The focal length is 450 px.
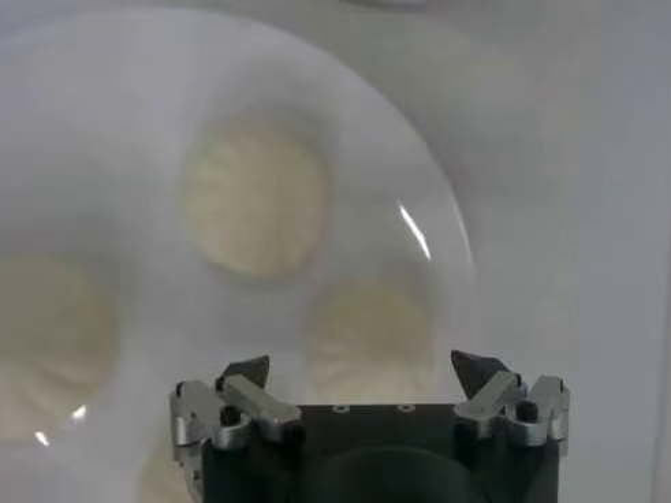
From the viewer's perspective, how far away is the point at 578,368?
13.05 inches

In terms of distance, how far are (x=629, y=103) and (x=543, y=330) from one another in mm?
194

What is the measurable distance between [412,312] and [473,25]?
200mm

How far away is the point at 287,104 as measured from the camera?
253mm

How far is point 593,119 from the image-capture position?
33.9 centimetres

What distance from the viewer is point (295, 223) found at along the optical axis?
263mm

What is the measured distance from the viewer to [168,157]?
0.24 metres

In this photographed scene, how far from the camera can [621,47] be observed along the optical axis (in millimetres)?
349

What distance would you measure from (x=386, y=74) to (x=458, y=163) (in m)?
0.07

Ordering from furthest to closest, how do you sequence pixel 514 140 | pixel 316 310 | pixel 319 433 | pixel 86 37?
pixel 514 140 → pixel 316 310 → pixel 86 37 → pixel 319 433

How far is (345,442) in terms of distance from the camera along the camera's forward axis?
0.469 feet

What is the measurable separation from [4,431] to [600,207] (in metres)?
0.40

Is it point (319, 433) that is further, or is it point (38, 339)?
point (38, 339)

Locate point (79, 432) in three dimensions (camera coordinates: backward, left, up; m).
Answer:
(-0.227, 0.128, -0.091)

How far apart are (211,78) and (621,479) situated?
408 mm

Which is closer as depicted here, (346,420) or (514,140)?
(346,420)

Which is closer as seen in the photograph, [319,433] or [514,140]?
[319,433]

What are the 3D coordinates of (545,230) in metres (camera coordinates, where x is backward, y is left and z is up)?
(-0.324, -0.152, 0.015)

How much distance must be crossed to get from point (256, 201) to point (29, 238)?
4.39 inches

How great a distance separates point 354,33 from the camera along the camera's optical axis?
11.07 inches

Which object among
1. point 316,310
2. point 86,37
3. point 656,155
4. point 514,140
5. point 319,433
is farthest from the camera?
point 656,155

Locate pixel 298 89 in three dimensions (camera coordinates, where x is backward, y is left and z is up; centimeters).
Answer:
(-25.2, 2.0, 9.0)

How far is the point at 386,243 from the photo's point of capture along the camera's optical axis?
27.7 cm
